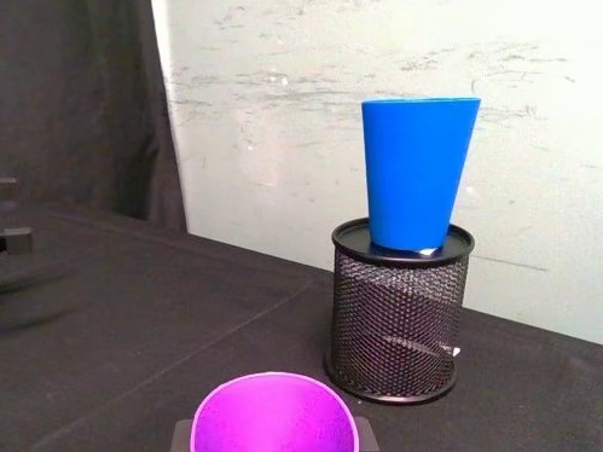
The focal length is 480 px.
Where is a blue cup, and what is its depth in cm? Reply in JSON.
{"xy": [416, 138], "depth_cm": 24.6}
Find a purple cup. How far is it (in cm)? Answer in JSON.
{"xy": [274, 440], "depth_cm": 17.2}
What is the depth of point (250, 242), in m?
0.98
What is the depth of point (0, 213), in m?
0.81
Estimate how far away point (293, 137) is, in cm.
81.7
